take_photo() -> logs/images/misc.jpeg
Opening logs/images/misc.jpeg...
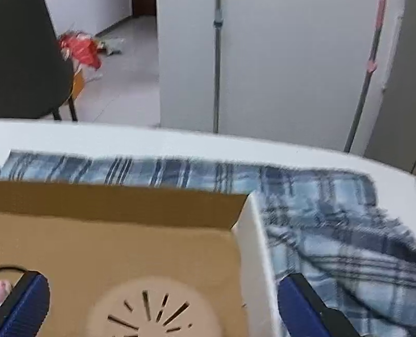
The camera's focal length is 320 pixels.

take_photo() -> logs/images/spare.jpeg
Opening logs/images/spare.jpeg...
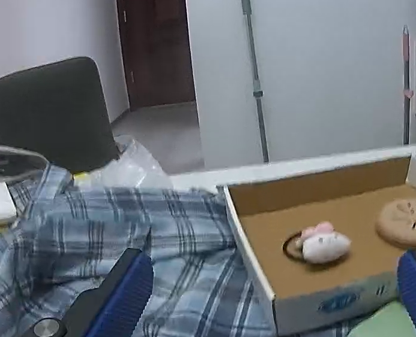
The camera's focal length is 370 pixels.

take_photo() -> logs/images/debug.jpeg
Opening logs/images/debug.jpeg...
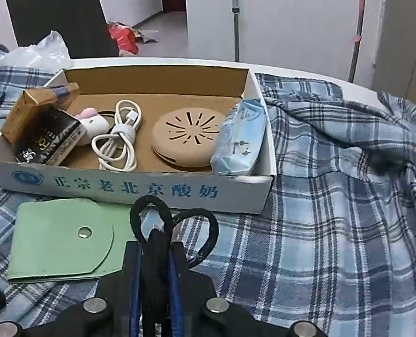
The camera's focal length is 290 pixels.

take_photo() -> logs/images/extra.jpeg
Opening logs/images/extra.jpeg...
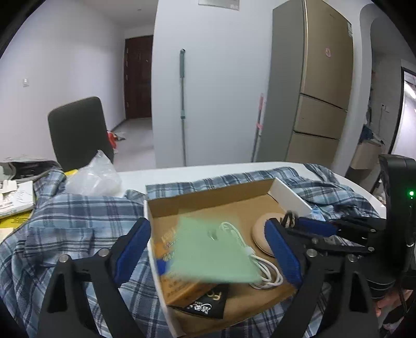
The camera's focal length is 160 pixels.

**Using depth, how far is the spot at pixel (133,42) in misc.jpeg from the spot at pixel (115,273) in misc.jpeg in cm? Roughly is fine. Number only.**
314

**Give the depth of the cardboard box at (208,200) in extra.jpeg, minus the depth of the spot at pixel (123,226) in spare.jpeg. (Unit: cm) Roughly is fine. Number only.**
-9

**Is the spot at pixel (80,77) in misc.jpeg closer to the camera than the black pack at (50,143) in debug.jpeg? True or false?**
false

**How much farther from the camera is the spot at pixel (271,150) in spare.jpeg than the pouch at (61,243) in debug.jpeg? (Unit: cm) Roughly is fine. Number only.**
137

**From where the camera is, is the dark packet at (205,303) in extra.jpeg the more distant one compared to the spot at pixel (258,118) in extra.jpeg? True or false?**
false

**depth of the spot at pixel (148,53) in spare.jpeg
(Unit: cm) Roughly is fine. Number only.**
401

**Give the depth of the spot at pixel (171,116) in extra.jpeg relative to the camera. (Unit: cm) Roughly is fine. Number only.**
120

